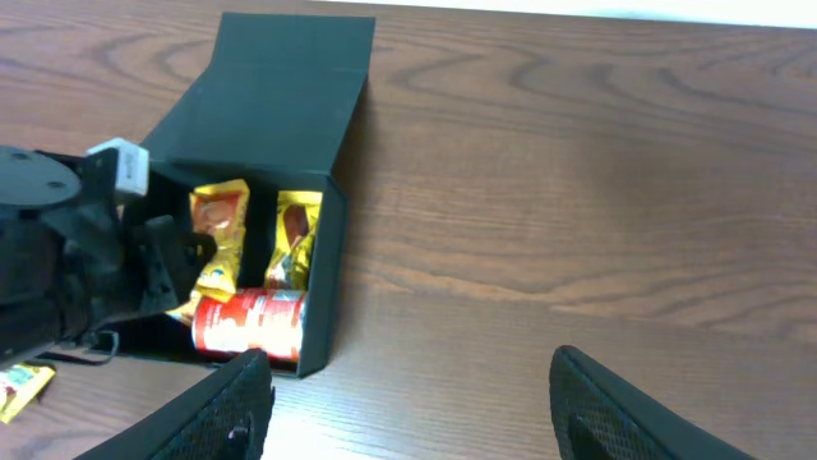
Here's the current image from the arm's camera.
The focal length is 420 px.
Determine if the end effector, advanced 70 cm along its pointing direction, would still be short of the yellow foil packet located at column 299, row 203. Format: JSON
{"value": false}
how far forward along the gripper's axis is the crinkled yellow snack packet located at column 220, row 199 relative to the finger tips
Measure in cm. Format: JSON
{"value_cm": 30.1}
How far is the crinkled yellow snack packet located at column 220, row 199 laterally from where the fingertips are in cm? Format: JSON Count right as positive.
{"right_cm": -18.0}
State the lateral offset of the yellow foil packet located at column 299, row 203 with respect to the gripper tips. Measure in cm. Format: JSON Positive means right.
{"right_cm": -11.3}
